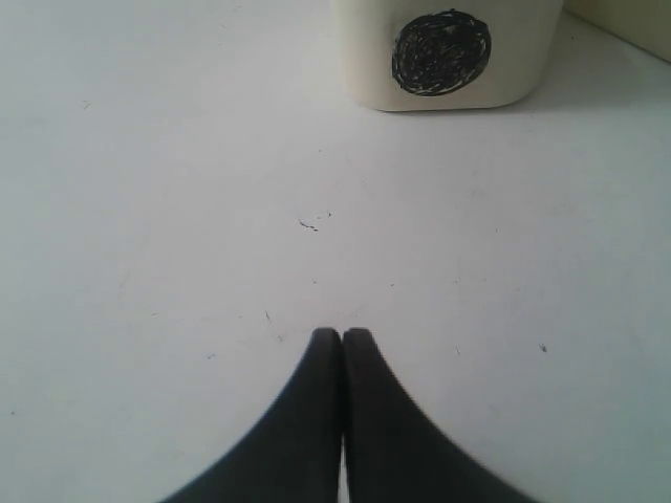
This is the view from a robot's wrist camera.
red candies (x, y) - red candies not visible
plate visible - N
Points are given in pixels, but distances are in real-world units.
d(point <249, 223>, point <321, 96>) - 13.2 centimeters
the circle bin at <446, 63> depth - 31.7 centimeters
